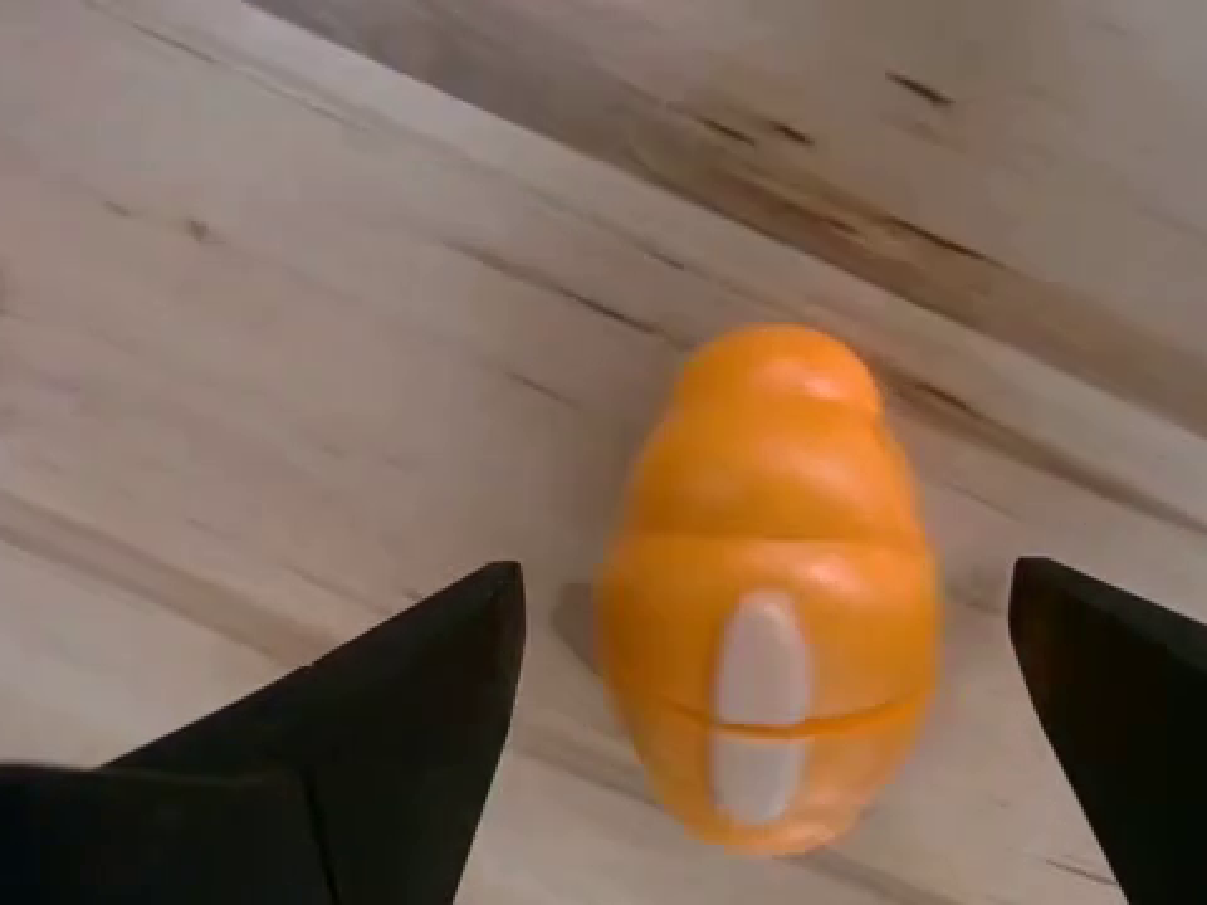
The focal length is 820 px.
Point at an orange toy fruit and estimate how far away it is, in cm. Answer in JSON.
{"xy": [770, 612], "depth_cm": 8.6}
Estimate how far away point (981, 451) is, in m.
0.107
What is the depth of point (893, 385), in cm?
10.5
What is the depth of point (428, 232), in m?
0.106
